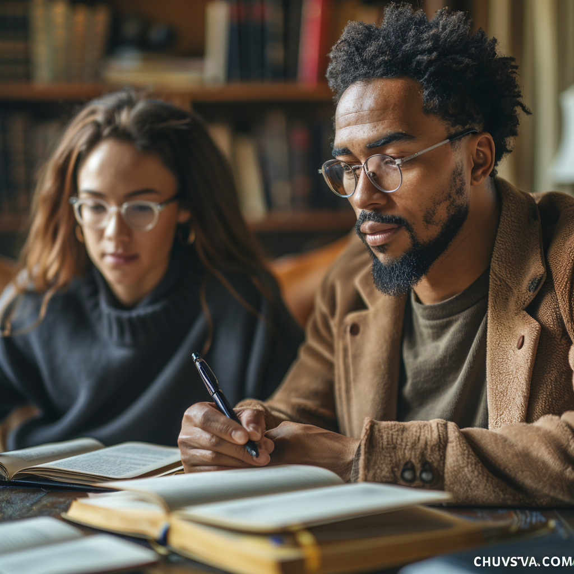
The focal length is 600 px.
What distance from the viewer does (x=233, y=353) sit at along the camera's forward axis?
61.5 inches

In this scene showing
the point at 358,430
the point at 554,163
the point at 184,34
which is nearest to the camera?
the point at 358,430

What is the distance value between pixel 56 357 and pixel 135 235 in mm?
418

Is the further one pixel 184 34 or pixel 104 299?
pixel 184 34

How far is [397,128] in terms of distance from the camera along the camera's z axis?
97 centimetres

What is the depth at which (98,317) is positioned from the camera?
5.33 feet

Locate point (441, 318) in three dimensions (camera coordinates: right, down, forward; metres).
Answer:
(0.28, 0.06, 1.11)

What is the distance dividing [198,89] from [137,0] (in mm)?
549

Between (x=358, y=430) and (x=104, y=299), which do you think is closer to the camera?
(x=358, y=430)

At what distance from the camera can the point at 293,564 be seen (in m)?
0.53

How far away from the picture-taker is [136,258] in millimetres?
1487

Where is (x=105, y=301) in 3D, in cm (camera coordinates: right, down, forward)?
(-48, 4, 160)

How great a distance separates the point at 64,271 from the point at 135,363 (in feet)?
1.12

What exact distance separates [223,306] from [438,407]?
702mm

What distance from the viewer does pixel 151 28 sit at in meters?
2.50

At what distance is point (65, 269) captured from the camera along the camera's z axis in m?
1.66

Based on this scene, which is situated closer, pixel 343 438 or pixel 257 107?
pixel 343 438

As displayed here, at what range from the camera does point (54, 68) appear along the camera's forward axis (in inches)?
94.0

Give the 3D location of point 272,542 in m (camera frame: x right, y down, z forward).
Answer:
(-0.01, 0.23, 0.55)

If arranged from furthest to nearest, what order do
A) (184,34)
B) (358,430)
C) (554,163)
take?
(184,34) → (554,163) → (358,430)

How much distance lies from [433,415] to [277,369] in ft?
1.85

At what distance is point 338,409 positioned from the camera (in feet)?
4.07

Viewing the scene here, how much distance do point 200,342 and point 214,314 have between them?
0.28 ft
